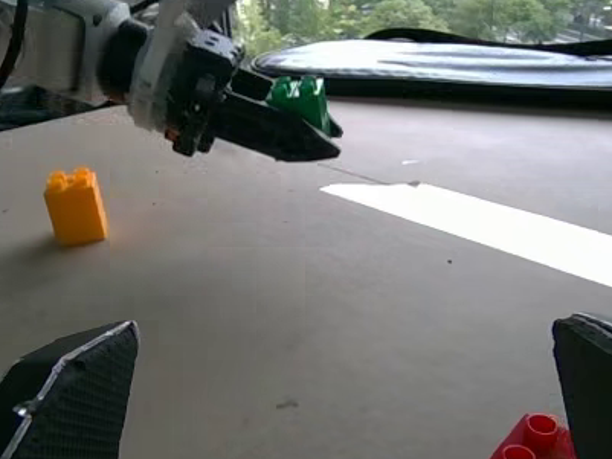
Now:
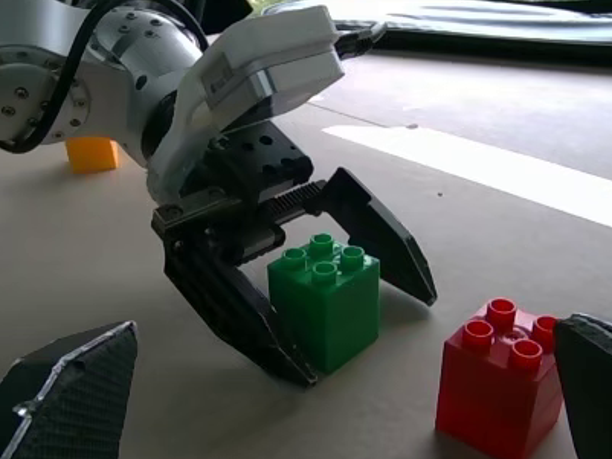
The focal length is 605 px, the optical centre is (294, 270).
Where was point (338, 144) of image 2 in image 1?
[338, 204]
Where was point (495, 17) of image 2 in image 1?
[491, 62]
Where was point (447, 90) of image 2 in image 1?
[447, 141]
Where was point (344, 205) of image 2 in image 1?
moved
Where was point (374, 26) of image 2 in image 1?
[368, 74]
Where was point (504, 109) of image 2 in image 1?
[508, 160]
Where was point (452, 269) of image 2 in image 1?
[471, 353]
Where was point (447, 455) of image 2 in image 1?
out of view
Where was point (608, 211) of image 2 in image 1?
out of view
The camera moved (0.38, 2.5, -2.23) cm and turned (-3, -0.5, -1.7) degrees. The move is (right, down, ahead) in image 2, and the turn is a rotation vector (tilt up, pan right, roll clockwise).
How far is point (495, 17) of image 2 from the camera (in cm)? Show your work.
In image 1: (491, 62)
Lens distortion: small
With the camera's turn undone = (491, 62) rotated by (3, 0.5, 1.7) degrees = (507, 31)
Disparity in y = 31 - 17 = 14 px
Pixels from centre = 31 - 270 = -239 px
Depth = (focal length × move down - pixels from centre × move ahead) / disparity = (605 × 2.5 - (-239) × (-2.23)) / 14 = (1512.5 - 532.97) / 14 = 979.53 / 14 = 70.0 cm
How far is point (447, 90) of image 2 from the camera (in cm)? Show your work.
In image 1: (447, 141)
Lens distortion: small
With the camera's turn undone = (447, 141) rotated by (3, 0.5, 1.7) degrees = (459, 112)
Disparity in y = 112 - 90 = 22 px
Pixels from centre = 112 - 270 = -158 px
Depth = (focal length × move down - pixels from centre × move ahead) / disparity = (605 × 2.5 - (-158) × (-2.23)) / 22 = (1512.5 - 352.34) / 22 = 1160.16 / 22 = 52.7 cm
